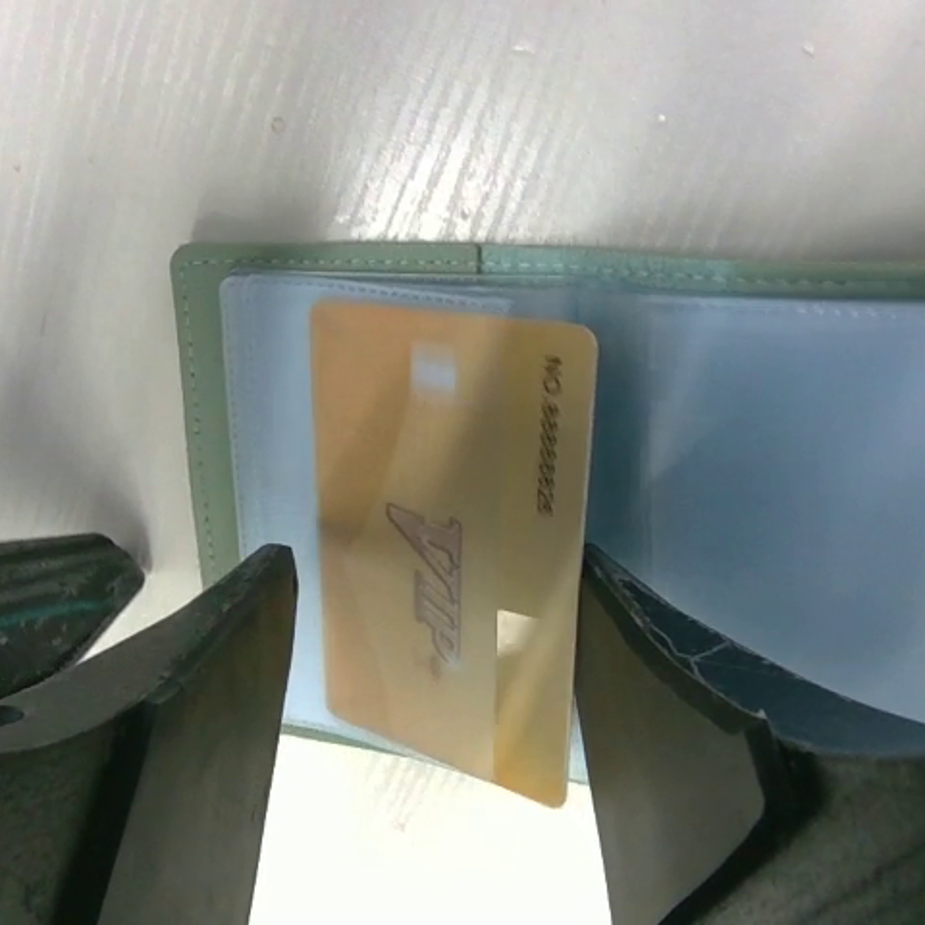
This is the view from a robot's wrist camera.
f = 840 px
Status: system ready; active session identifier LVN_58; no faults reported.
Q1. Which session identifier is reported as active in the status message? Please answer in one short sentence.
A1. The active session identifier is LVN_58.

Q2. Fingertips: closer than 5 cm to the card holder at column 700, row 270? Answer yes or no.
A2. No.

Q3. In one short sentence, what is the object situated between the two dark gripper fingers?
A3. It is a gold-coloured VIP card.

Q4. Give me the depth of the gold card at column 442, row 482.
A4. 13.7 cm.

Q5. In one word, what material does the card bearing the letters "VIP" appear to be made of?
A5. Plastic

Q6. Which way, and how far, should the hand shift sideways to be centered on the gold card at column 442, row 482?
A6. 0.3 cm right.

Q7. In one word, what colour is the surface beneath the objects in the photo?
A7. White

